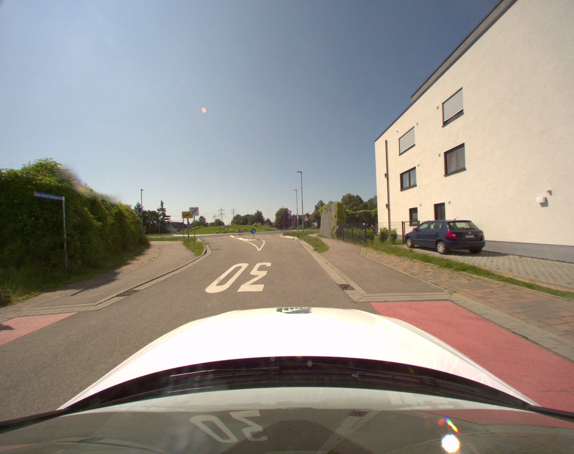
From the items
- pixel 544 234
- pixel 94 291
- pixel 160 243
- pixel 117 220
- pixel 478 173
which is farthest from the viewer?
pixel 160 243

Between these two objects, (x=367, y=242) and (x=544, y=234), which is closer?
(x=544, y=234)

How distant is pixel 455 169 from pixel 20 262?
1920 cm

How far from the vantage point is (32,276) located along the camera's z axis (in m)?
6.74

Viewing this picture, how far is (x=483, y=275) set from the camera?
5.67 m

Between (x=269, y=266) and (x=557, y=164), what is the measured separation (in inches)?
414

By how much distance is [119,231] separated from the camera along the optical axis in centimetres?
1554

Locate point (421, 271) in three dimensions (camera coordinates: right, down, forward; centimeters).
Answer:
(405, 140, 667)

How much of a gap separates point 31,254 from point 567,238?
59.4 ft

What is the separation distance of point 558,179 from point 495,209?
2406 mm

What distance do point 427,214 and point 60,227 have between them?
18.6 metres

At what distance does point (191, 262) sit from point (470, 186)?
560 inches

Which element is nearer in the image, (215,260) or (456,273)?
(456,273)

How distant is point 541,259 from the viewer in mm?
7453

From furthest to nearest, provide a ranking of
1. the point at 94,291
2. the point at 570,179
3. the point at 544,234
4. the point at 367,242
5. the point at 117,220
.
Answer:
the point at 117,220
the point at 367,242
the point at 544,234
the point at 570,179
the point at 94,291

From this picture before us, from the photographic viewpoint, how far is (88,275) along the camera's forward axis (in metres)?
7.86

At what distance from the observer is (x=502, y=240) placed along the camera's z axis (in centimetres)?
919

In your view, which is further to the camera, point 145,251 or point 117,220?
point 145,251

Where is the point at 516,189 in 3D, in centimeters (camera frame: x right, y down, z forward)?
(899, -141, 855)

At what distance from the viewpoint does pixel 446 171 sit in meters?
12.3

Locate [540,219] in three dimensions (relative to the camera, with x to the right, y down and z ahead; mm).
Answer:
(9055, -232, 7788)

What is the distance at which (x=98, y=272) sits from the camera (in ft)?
27.9

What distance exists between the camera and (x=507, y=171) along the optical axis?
891 cm
